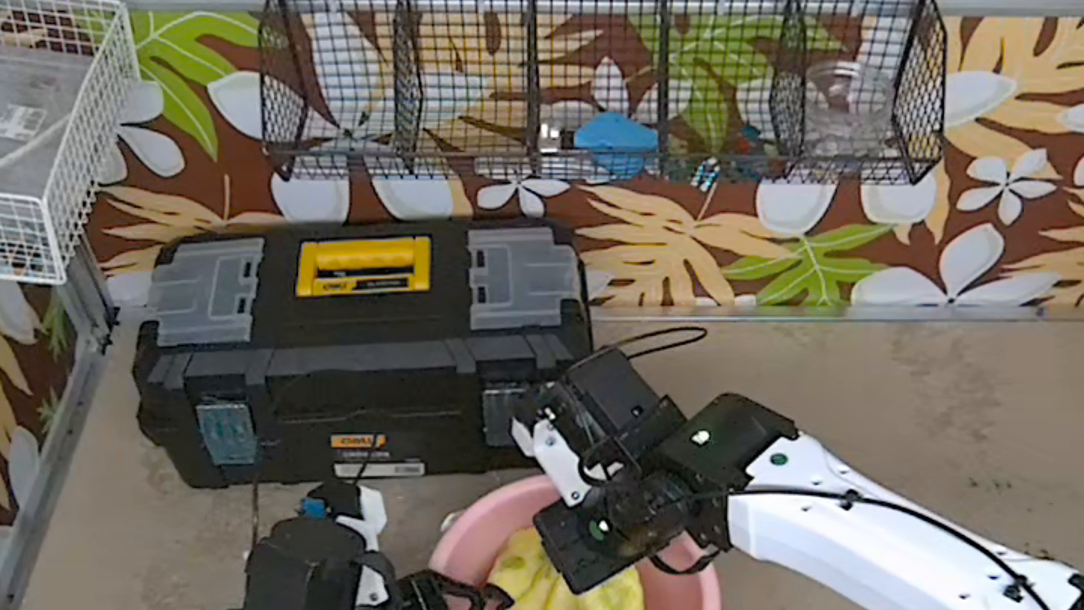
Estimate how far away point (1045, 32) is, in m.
1.01
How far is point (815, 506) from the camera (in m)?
0.59
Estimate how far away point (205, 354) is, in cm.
95.9
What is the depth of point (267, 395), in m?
0.96
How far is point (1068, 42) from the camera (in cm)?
101.2
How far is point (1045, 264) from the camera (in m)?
1.23
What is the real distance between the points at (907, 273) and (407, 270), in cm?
56.9
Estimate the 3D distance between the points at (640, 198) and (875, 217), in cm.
25.5
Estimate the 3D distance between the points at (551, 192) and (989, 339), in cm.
51.6
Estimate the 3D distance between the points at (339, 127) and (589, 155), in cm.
29.2
